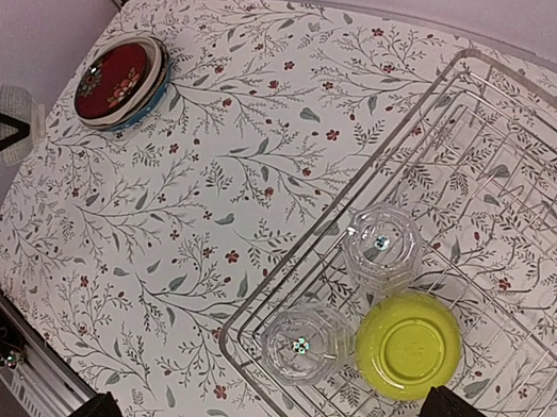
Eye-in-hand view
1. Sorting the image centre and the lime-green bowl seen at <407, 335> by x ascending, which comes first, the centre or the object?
the centre
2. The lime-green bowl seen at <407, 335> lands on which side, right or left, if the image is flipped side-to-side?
left
